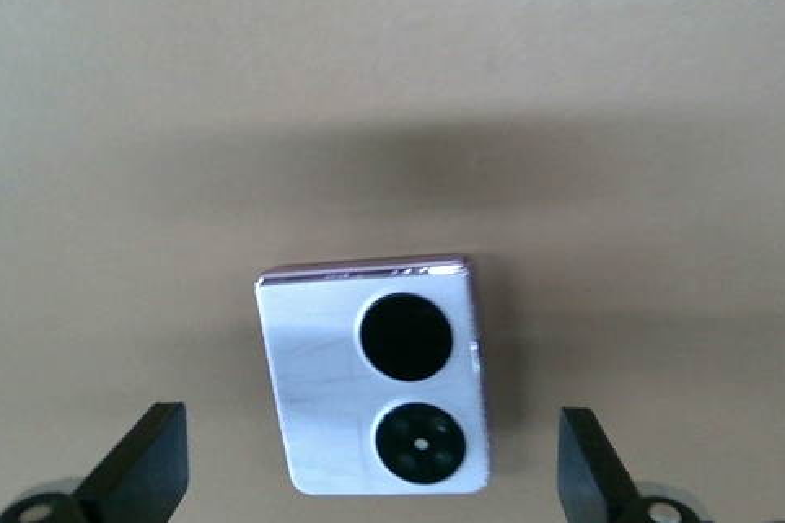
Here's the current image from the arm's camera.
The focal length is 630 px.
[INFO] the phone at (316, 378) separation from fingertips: 5.8 cm
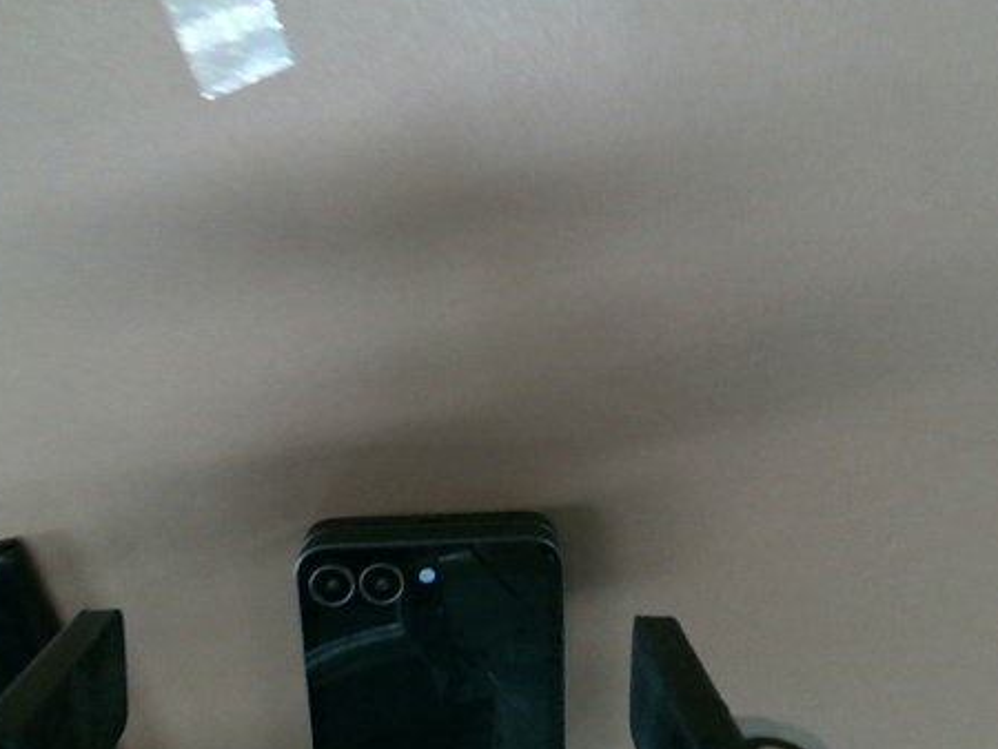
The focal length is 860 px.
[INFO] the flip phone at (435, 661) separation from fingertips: 7.8 cm
